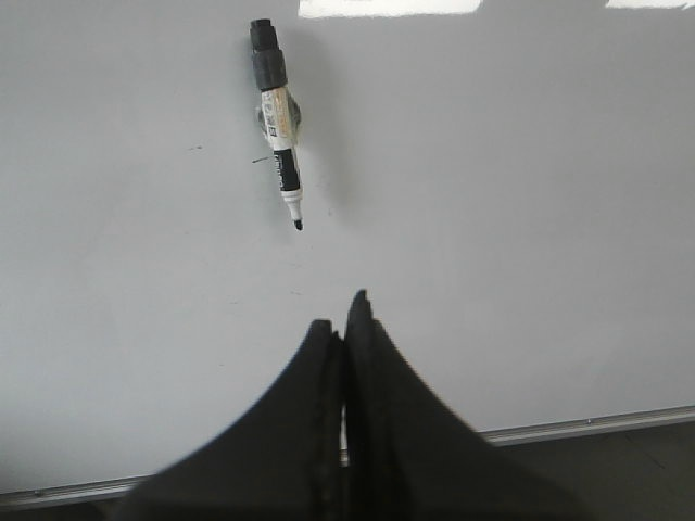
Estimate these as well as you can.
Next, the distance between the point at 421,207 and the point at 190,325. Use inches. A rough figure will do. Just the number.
8

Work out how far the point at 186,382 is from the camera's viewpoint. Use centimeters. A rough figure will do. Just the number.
43

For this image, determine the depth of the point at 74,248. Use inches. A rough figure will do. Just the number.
15

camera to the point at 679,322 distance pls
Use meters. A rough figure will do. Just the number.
0.47

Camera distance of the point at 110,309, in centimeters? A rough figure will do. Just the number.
40

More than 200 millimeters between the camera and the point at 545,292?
yep

